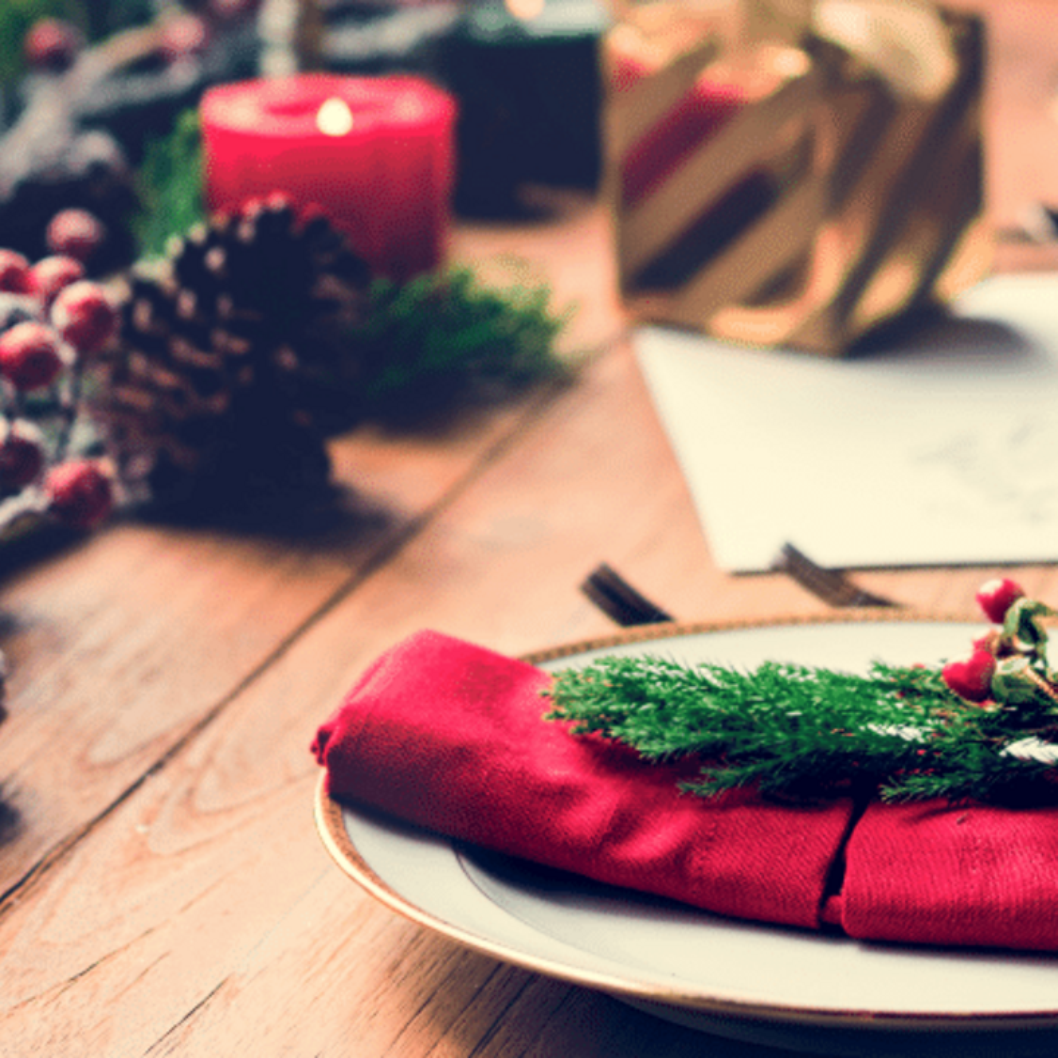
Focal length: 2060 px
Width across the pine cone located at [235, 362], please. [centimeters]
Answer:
About 6 centimetres across.
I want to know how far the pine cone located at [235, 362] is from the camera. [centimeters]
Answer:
Its depth is about 52 centimetres.
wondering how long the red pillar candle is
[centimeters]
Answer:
close to 8 centimetres
